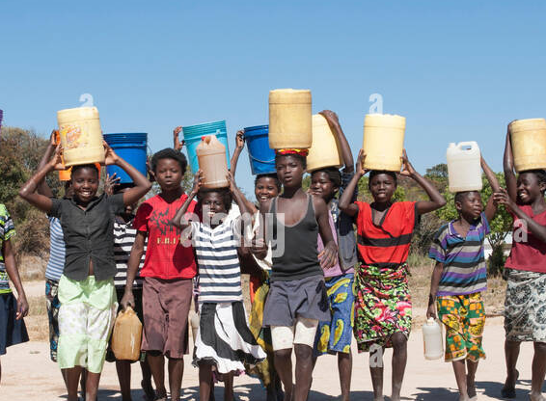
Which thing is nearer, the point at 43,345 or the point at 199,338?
the point at 199,338

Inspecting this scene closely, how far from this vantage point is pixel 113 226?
7849 mm

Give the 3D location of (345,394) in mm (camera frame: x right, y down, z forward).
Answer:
(634, 1690, 8127)

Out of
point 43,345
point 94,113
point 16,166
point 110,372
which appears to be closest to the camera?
point 94,113

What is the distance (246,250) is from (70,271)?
1.46m

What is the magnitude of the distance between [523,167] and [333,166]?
1775 mm

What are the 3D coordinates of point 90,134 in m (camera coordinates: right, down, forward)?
(-1.48, -0.53, 7.61)

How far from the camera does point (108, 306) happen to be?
25.5 ft

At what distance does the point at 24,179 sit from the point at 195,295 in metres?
39.1

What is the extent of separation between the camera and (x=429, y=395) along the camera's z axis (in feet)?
30.7

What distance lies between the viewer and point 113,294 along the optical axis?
7.80 m

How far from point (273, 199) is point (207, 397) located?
1.74 m

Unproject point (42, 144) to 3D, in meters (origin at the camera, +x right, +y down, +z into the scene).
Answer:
(-12.38, -3.03, 50.62)

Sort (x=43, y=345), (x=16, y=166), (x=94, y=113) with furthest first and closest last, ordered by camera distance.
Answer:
(x=16, y=166), (x=43, y=345), (x=94, y=113)

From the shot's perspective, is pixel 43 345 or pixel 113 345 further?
pixel 43 345

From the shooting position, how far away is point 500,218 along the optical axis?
2952 centimetres

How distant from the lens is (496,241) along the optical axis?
102 ft

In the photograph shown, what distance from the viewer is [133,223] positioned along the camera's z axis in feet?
27.4

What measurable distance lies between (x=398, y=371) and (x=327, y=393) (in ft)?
5.49

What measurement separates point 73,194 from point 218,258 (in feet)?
4.33

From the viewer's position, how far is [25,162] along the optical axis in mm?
48969

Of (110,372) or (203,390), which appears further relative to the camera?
(110,372)

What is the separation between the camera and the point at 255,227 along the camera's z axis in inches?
305
